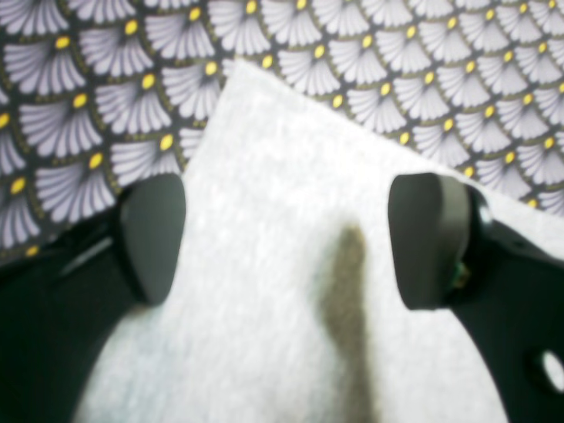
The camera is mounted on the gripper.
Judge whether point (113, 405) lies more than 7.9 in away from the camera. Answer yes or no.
No.

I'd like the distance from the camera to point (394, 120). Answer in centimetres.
16.1 cm.

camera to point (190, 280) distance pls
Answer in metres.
0.128 m.

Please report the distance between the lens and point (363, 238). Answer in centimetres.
14.5 cm.

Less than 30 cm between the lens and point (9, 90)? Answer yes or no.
Yes.

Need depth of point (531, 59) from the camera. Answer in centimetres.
19.0 cm.

